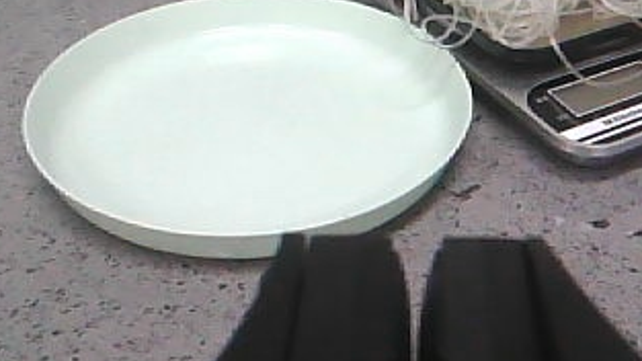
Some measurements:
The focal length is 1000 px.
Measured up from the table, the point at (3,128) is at 0 millimeters.
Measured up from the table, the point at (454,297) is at 175 millimeters.
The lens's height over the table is 248 millimeters.
